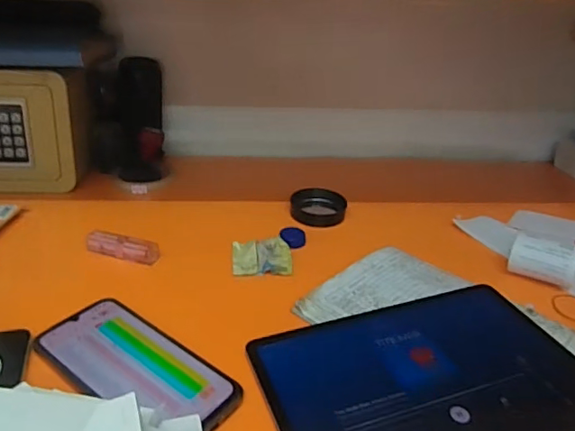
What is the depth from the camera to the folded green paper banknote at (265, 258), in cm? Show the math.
Opposite edges: (231, 257), (292, 255)
Actual size across the view: about 6.8 cm
Size in pixels = sqrt((292 - 231)^2 + (257 - 255)^2) = 61 px
Focal length: about 510 px
Distance = focal length * actual size / size in pixels = 510 * 6.8 / 61 = 56.9 cm
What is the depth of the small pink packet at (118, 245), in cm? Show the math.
Opposite edges: (86, 239), (160, 256)
Actual size across the view: about 8.4 cm
Size in pixels = sqrt((160 - 86)^2 + (256 - 239)^2) = 76 px
Distance = focal length * actual size / size in pixels = 510 * 8.4 / 76 = 56.4 cm
